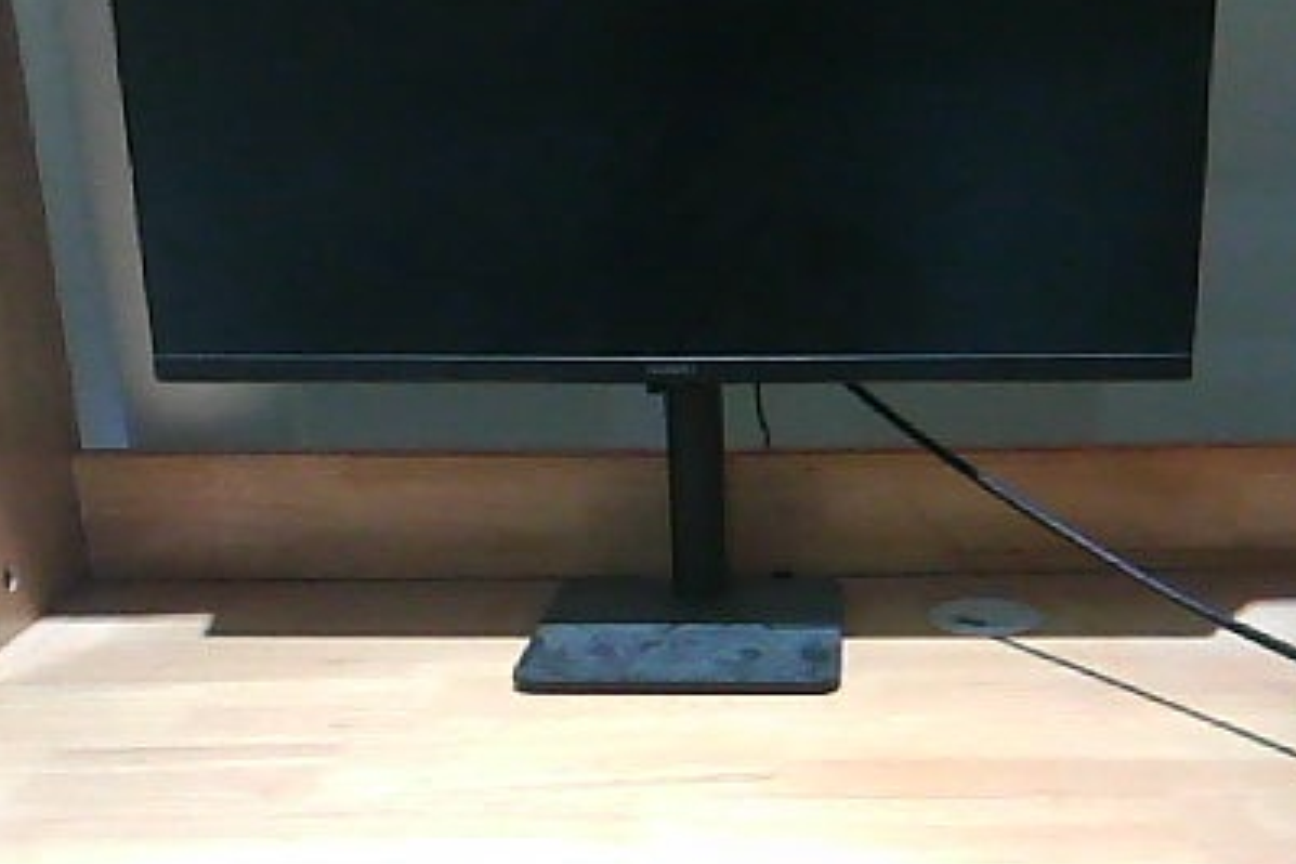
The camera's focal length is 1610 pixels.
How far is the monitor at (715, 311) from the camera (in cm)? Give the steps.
Real size ≈ 52.7 cm
Edge pixels: (151, 311), (1196, 311)
Size in pixels = 1196 − 151 = 1045 px
Distance from the camera = focal length × real size ÷ size in pixels = 1610 × 52.7 ÷ 1045 = 81.2 cm
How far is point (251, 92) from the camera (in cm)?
77.8
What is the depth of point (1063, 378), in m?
0.83
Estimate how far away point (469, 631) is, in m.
0.92
